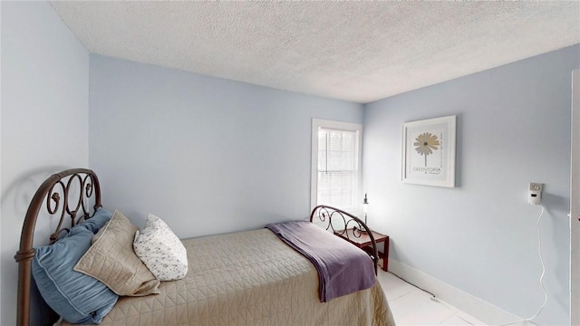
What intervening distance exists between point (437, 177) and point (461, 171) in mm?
229

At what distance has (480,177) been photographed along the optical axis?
2154 millimetres

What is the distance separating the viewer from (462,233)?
2.29 m

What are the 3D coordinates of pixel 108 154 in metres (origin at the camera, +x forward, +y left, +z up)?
(1.96, 1.60, 0.08)

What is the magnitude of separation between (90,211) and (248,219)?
4.65ft

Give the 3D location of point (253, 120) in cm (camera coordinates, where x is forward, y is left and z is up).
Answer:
(258, 43, 49)

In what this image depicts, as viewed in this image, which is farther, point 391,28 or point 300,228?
point 300,228

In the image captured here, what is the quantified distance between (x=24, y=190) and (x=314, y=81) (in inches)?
92.7

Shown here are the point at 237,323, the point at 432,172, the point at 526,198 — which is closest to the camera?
the point at 237,323

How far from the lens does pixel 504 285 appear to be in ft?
6.59

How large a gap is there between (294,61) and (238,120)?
2.99ft

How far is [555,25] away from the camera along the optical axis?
144 cm

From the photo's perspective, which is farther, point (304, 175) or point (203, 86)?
point (304, 175)

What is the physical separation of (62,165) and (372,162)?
10.6 ft

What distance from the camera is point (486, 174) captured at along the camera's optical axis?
2.12m

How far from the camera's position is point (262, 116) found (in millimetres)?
2631

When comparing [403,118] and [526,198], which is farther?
[403,118]

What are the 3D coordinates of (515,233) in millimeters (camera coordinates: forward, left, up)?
(1938, -1968, -614)

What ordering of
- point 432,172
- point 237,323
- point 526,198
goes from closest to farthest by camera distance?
point 237,323, point 526,198, point 432,172

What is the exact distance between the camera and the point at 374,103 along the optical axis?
10.6ft

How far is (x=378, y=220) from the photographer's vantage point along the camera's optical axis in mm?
3141

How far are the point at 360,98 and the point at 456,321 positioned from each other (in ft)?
8.79

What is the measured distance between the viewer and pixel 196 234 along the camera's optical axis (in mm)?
2289
